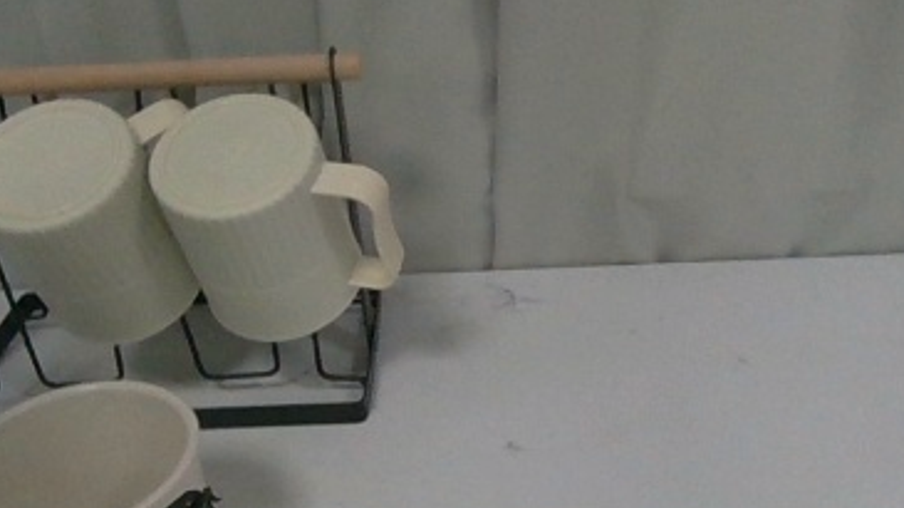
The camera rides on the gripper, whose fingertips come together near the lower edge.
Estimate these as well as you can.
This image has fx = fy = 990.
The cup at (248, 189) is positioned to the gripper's left.
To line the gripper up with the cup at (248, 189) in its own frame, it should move 11.5 cm left and 10.7 cm down.
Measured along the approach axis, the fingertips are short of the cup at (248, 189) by 30.1 cm.
